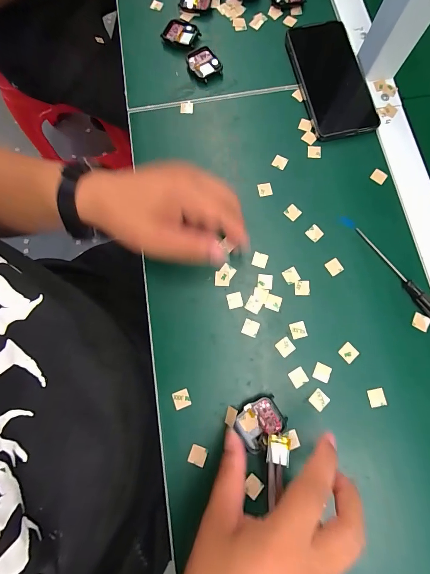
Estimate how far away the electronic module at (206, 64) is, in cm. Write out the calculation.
Edges: (192, 50), (207, 82)
Actual size ≈ 4.5 cm
Size in pixels = √((207 − 192)² + (82 − 50)²) = 35 px
Focal length ≈ 310 px
Distance from the camera = focal length × actual size ÷ size in pixels = 310 × 4.5 ÷ 35 = 39.9 cm
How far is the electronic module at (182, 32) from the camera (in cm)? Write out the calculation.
Edges: (164, 29), (198, 39)
Actual size ≈ 4.8 cm
Size in pixels = √((198 − 164)² + (39 − 29)²) = 35 px
Distance from the camera = focal length × actual size ÷ size in pixels = 310 × 4.8 ÷ 35 = 42.5 cm
